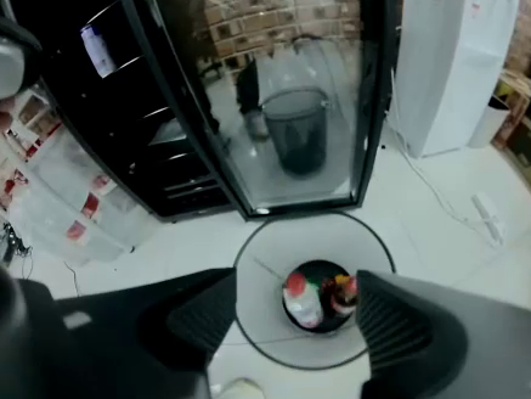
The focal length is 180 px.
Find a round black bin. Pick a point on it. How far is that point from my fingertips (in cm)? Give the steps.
Where the fingertips would meet: at (282, 271), depth ~ 10.7 cm
Round black bin: at (295, 113), depth ~ 34.1 cm
Ahead = object depth - fingertip depth = 34.1 - 10.7 = 23.4 cm
Right of the fingertips ~ 1.2 cm
Down from the fingertips ~ -19.0 cm
Distance = sqrt(ahead**2 + right**2 + down**2) = sqrt(23.4**2 + 1.2**2 + (-19.0)**2) = 30.2 cm
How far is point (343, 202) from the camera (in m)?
0.540
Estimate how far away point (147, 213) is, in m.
0.700
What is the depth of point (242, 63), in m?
0.261
